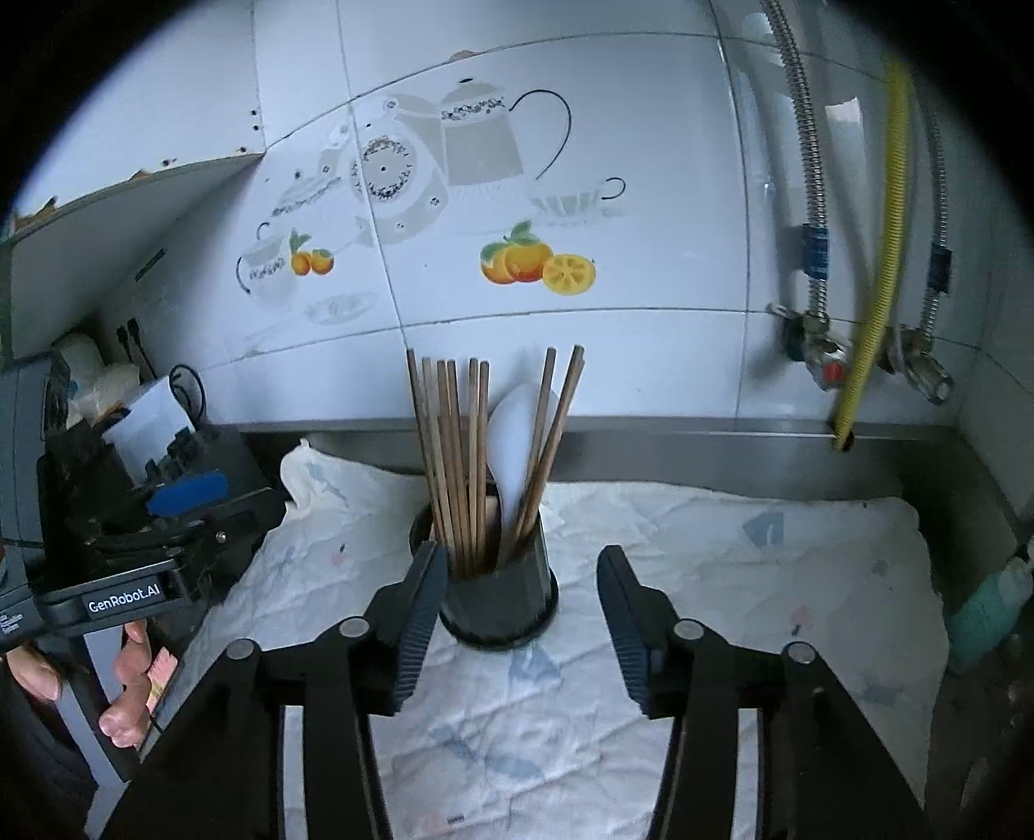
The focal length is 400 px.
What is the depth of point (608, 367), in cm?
35.6
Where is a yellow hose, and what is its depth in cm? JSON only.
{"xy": [852, 389], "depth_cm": 27.6}
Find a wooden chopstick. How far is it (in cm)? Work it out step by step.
Position in the image: (576, 362)
Endpoints: (520, 541), (581, 346)
Apparent span = √((581 - 520)² + (541 - 346)²) = 204 px
True span ≈ 15.3 cm
Distance = focal length × true span / apparent span = 400 × 15.3 / 204 = 30.0 cm
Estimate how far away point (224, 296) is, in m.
0.401
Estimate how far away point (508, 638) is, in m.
0.309
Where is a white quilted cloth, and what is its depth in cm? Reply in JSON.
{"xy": [529, 742], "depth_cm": 24.0}
